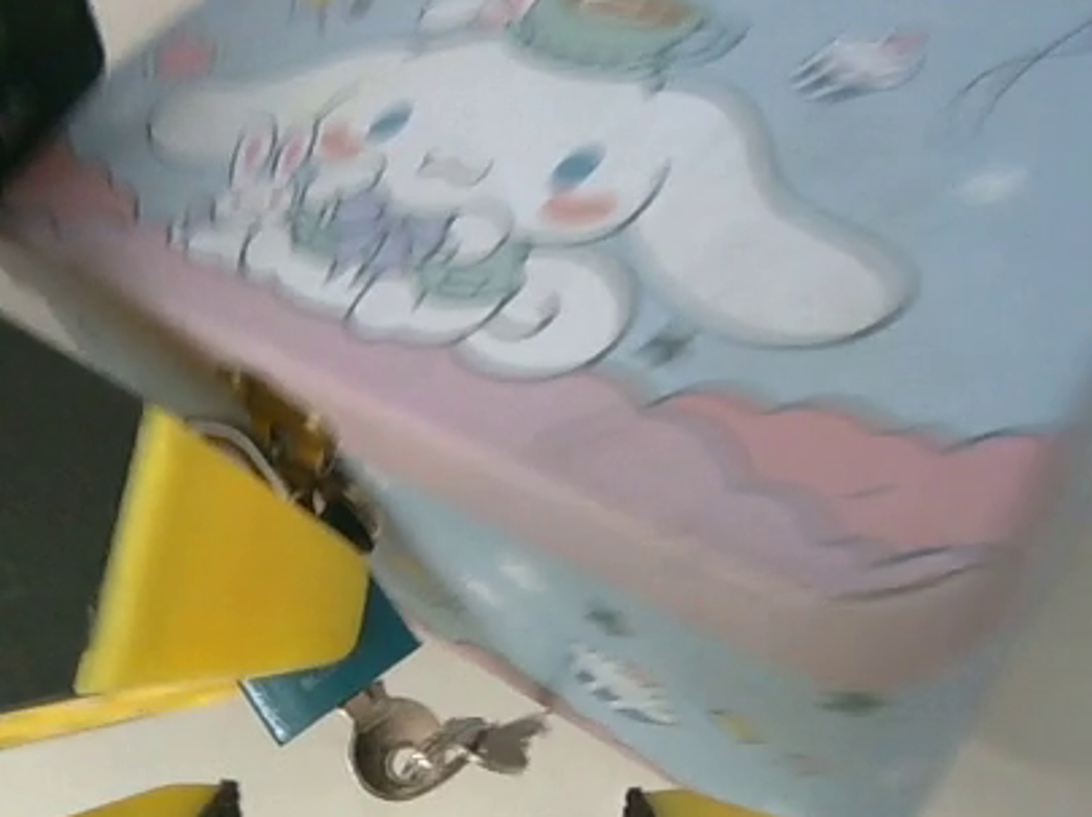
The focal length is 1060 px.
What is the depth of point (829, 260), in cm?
12.0
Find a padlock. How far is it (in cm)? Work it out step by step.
Pixel: (324, 691)
Endpoints: (259, 721), (397, 613)
Size in the image = sqrt((397 - 259)^2 + (721 - 613)^2) = 175 px
True size: about 2.4 cm
Distance from the camera = focal length * true size / size in the image = 1060 * 2.4 / 175 = 14.5 cm
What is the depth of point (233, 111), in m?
0.174
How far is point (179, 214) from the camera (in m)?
0.160
